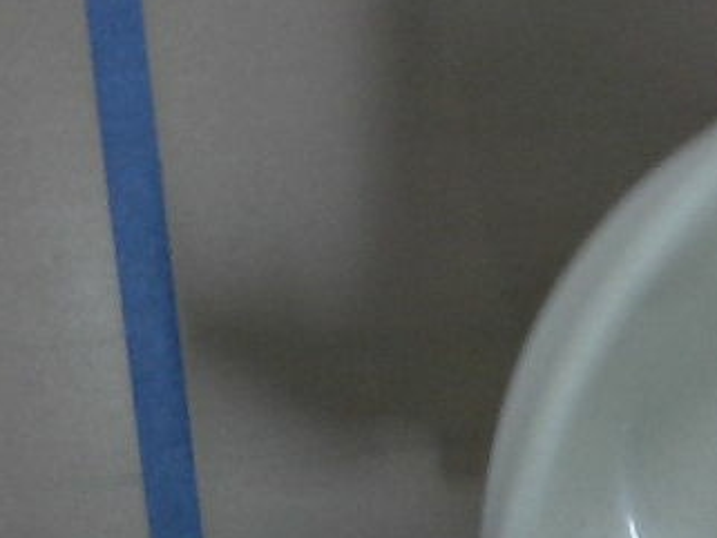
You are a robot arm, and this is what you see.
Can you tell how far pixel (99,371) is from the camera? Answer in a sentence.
The z-distance from the camera to pixel (99,371) is 19.9 cm.
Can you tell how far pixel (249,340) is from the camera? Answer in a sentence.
The z-distance from the camera to pixel (249,340) is 19.9 cm.
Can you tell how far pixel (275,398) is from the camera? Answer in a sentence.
The z-distance from the camera to pixel (275,398) is 20.2 cm.
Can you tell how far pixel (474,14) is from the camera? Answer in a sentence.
The z-distance from the camera to pixel (474,14) is 19.0 cm.
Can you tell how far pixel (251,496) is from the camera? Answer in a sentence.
The z-distance from the camera to pixel (251,496) is 20.5 cm.
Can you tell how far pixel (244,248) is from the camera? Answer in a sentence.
The z-distance from the camera to pixel (244,248) is 19.6 cm.
